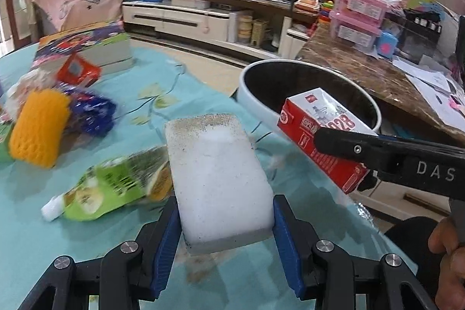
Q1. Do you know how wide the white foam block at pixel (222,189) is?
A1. 4.8 cm or so.

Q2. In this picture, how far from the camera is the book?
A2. Depth: 35.4 cm.

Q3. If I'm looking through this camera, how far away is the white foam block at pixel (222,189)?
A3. 12.2 cm, roughly.

